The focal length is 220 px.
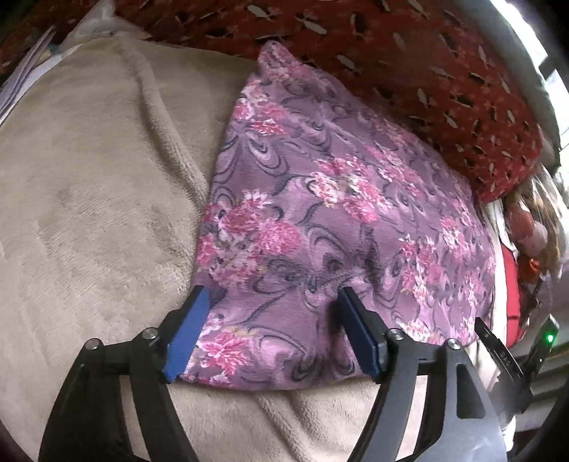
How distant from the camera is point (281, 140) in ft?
0.48

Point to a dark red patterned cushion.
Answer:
(409,64)

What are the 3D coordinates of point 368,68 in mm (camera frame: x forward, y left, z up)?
(254, -149, 263)

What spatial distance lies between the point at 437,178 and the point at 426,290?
0.516 feet

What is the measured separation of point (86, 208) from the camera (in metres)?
0.10

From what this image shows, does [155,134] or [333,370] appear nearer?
[333,370]

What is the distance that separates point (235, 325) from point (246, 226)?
0.05 meters

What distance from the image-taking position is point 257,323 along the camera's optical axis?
0.10 metres

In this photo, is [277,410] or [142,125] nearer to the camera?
[277,410]

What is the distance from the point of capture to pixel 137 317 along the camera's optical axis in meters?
0.09

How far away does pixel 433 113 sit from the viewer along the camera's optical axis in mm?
282

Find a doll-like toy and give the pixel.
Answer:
(530, 227)

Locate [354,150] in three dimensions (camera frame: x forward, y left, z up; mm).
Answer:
(167, -66, 70)

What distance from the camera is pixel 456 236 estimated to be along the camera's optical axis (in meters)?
0.18

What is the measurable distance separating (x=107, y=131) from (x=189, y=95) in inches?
2.86

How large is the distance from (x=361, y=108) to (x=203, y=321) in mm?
247

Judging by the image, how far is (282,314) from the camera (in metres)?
0.11

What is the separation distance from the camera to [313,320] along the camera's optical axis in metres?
0.11

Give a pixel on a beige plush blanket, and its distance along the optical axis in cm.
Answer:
(89, 213), 9.9 cm

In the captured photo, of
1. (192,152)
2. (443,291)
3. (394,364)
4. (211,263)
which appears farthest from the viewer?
(443,291)
